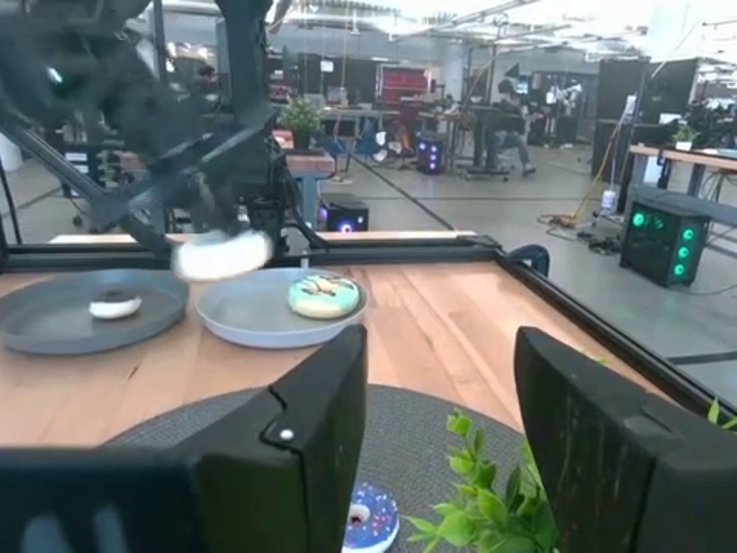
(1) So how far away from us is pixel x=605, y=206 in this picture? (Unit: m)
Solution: 3.94
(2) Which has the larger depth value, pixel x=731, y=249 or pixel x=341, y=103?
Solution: pixel x=341, y=103
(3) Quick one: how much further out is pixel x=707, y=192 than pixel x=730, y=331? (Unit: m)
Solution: 0.58
